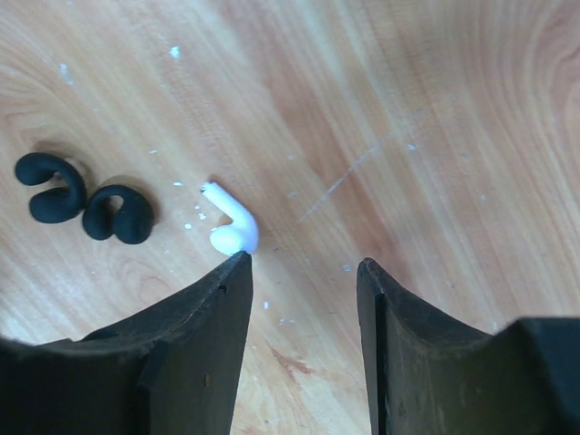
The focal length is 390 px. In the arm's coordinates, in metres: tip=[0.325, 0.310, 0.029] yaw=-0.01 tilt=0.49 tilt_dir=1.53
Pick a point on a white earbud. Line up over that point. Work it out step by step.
White earbud: pixel (235, 236)
Going straight down, the gripper lands at: (304, 245)
Gap right in the picture ~ -0.026 m
Gap up in the picture ~ 0.007 m
Picture right, in the arm's axes = (cos(yaw), sin(yaw)) = (cos(-0.01), sin(-0.01)) = (1.000, -0.010)
Picture up, in the arm's axes = (-sin(yaw), cos(yaw)) = (0.010, 1.000)
Move = gap right * picture right + gap up * picture up = -0.026 * (1.000, -0.010) + 0.007 * (0.010, 1.000) = (-0.026, 0.007) m
Target = tip + move = (0.325, 0.310) + (-0.026, 0.007) = (0.299, 0.317) m
Distance to move = sqrt((-0.026)**2 + 0.007**2) = 0.027 m
Lined up before moving (within 0.02 m)? 0.027 >= 0.02, so no
